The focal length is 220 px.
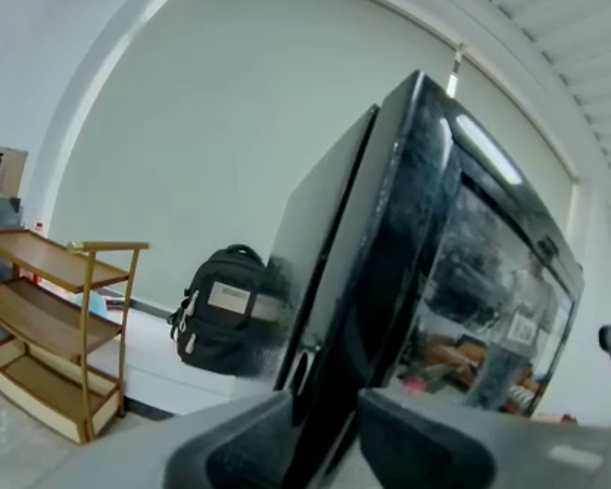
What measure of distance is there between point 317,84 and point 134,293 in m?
1.431

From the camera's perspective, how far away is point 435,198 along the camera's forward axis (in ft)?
0.325

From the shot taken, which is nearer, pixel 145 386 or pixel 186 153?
pixel 145 386

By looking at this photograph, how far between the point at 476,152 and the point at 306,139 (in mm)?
1084

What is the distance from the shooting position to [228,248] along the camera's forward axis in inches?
36.88

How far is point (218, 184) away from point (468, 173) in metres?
1.068

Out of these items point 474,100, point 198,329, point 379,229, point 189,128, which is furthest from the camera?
point 474,100

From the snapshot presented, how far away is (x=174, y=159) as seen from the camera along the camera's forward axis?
987 mm

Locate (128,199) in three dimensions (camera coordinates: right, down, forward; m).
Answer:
(-0.865, -0.249, 0.955)

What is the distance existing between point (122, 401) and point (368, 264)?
4.276 feet

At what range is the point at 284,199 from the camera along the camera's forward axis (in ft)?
3.493

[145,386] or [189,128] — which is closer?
[145,386]

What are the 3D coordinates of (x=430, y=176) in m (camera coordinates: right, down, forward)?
(0.060, -0.035, 0.099)

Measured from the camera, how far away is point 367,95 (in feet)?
3.706

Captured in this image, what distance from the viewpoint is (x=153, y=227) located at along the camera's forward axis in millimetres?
982

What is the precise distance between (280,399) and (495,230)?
0.508 ft

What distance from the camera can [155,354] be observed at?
775 mm

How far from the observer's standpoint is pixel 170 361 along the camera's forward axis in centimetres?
78.7

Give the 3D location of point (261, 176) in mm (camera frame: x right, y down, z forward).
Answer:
(-208, -327, 1050)

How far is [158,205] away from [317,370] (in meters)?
1.170

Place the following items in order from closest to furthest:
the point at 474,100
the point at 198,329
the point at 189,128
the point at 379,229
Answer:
the point at 379,229 < the point at 198,329 < the point at 189,128 < the point at 474,100

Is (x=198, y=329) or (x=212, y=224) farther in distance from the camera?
(x=212, y=224)

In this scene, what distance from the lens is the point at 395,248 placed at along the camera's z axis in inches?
3.74
